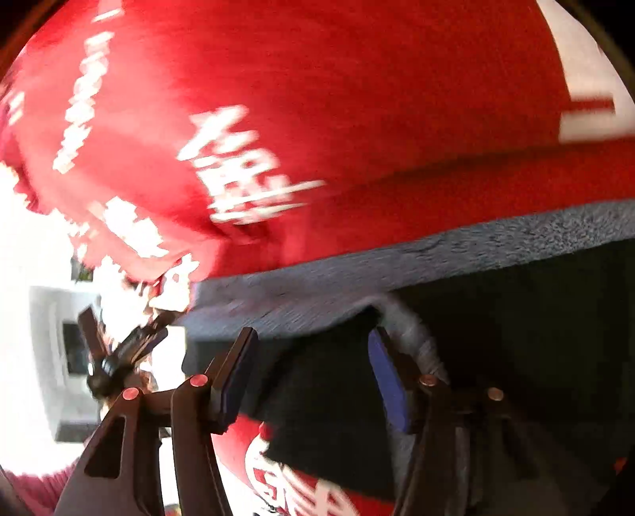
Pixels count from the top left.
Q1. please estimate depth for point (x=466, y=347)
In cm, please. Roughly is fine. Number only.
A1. 12

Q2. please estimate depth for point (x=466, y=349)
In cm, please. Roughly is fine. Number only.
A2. 12

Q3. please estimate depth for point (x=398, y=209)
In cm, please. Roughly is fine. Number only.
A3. 19

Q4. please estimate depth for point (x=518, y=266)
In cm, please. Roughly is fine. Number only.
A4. 10

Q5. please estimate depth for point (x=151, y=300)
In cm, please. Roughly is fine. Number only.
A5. 79

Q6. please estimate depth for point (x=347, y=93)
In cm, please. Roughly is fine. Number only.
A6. 12

